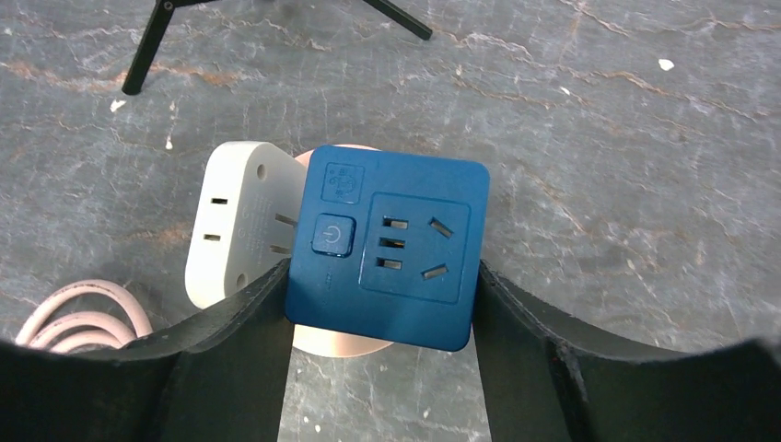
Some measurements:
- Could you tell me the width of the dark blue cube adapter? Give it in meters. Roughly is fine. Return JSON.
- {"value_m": 0.06}
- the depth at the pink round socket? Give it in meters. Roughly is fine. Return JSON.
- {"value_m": 0.18}
